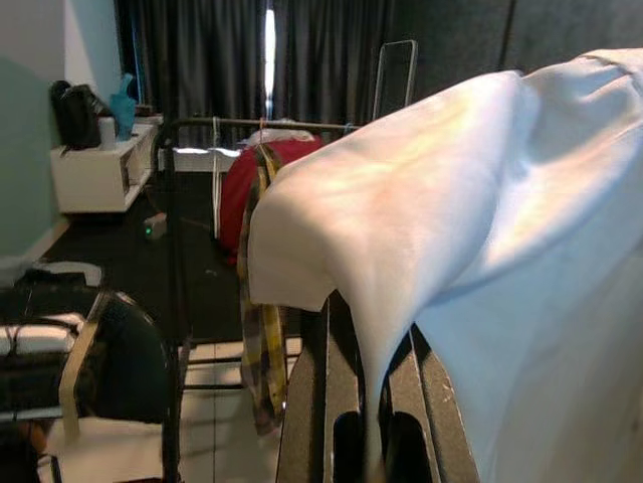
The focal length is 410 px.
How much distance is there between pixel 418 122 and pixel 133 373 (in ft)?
1.82

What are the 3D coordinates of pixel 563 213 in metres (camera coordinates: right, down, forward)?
(0.079, -0.008, 0.133)

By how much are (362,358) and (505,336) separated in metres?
0.07

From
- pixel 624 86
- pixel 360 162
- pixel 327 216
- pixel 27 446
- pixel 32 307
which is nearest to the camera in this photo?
pixel 327 216

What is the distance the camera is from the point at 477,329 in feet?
0.39

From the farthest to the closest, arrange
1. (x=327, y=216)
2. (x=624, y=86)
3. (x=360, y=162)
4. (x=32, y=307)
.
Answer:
1. (x=32, y=307)
2. (x=624, y=86)
3. (x=360, y=162)
4. (x=327, y=216)

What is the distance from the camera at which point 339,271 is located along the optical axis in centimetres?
8.5

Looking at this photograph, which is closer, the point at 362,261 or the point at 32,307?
the point at 362,261

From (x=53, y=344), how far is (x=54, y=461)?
68.8cm

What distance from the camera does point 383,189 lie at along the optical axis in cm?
10.6

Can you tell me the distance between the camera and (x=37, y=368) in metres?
0.48

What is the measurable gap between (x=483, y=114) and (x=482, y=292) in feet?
0.20

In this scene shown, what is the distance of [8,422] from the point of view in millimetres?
475

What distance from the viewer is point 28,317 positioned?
515 mm

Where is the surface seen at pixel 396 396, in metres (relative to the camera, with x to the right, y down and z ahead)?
(0.012, 0.026, 0.068)

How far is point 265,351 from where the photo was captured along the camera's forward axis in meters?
0.88

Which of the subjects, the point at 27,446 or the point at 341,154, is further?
the point at 27,446

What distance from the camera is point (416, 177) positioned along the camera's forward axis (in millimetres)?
108

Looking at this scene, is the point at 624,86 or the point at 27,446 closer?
the point at 624,86

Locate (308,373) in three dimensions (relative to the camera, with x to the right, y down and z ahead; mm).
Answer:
(-3, 24, 72)

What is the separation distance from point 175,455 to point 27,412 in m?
0.19

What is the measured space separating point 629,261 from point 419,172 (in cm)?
11.0

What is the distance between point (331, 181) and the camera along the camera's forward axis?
0.12 m
